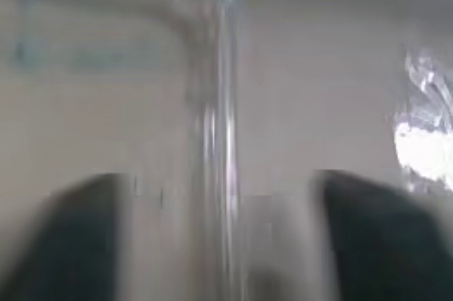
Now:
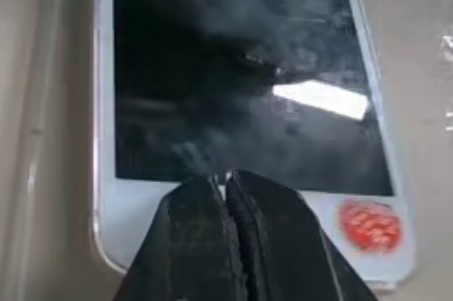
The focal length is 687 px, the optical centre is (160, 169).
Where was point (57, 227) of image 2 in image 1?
out of view
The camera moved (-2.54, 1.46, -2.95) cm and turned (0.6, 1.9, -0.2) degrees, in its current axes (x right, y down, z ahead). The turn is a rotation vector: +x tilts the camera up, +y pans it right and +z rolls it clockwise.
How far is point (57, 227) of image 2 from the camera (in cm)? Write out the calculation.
In image 1: out of view, so can't triangulate
Depth by eye ≈ 11.7 cm
